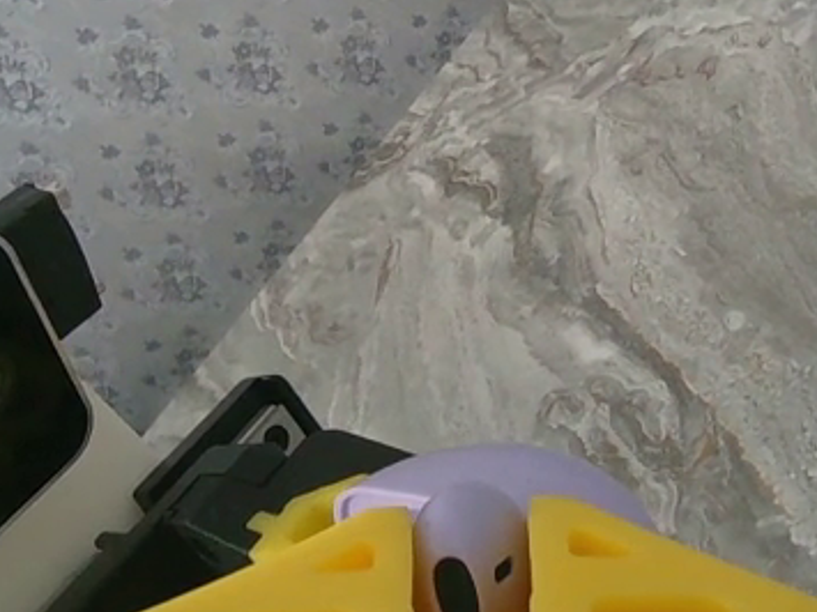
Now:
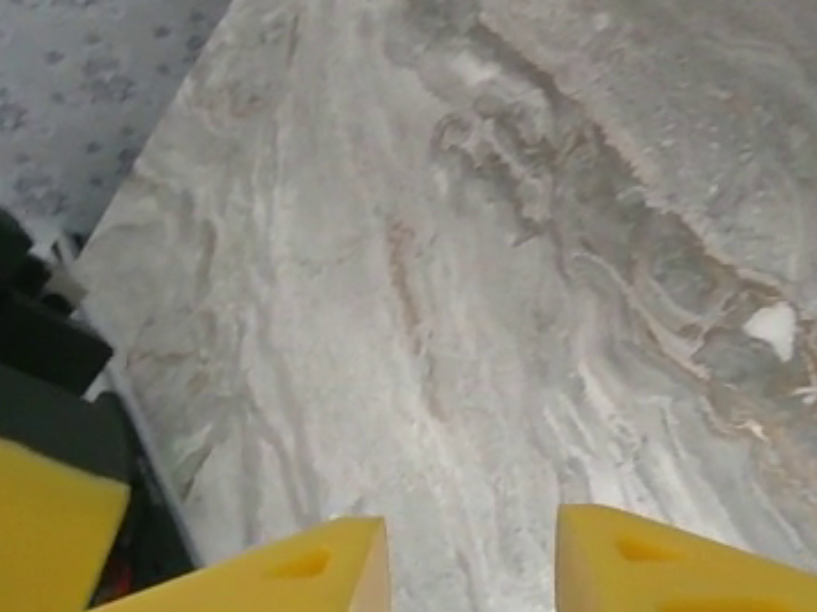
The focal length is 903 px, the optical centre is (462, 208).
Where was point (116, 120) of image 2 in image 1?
[181, 320]
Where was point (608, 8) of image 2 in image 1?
[744, 306]
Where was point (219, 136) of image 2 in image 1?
[293, 360]
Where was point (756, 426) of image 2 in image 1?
out of view
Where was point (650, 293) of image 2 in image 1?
out of view
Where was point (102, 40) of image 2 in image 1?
[183, 241]
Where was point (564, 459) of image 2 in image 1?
out of view
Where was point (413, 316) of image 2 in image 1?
out of view
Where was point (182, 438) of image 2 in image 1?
out of view
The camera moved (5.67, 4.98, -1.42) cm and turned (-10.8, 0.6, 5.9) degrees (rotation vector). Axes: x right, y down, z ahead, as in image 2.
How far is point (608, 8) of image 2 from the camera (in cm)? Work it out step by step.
Same point in image 1: (744, 306)
Lens distortion: small
Without the rotation = (744, 306) rotated by (10.8, -0.6, -5.9) degrees = (734, 107)
Parallax in x = 734 - 608 = 126 px
Pixels from centre = 734 - 462 = 272 px
Depth = (focal length * move right - pixels from centre * move ahead) / parallax = (903 * 5.67 - 272 * (-1.42)) / 126 = (5120.01 - (-386.24)) / 126 = 5506.25 / 126 = 43.7 cm
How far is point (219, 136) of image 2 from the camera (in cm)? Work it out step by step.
Same point in image 1: (293, 360)
Lens distortion: small
Without the rotation = (293, 360) rotated by (10.8, -0.6, -5.9) degrees = (293, 206)
Parallax in x = 293 - 219 = 74 px
Pixels from centre = 293 - 462 = -169 px
Depth = (focal length * move right - pixels from centre * move ahead) / parallax = (903 * 5.67 - (-169) * (-1.42)) / 74 = (5120.01 - 239.98) / 74 = 4880.03 / 74 = 65.9 cm
